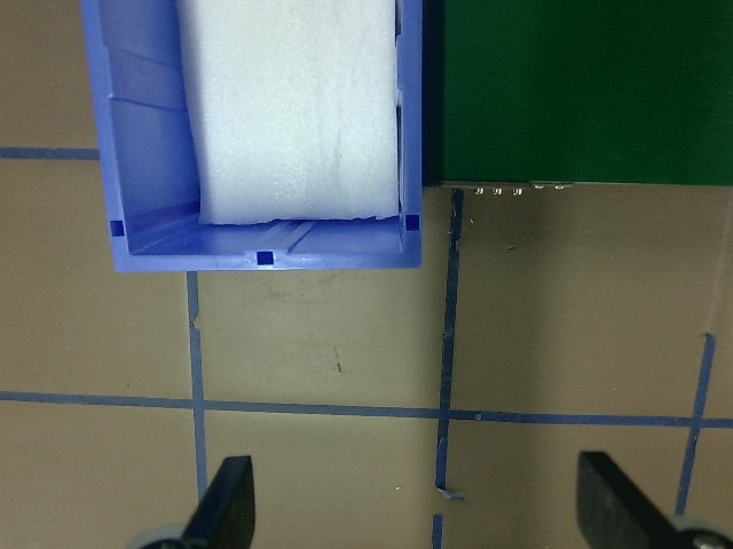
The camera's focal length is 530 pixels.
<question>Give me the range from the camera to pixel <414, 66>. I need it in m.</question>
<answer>Approx. 0.312 m</answer>
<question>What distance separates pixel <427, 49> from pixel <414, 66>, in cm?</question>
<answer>Approx. 7.1 cm</answer>
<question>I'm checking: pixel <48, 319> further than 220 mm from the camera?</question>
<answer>Yes</answer>
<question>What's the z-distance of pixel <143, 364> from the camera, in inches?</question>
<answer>Approx. 20.3 in</answer>
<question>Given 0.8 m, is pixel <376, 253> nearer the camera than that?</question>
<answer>Yes</answer>
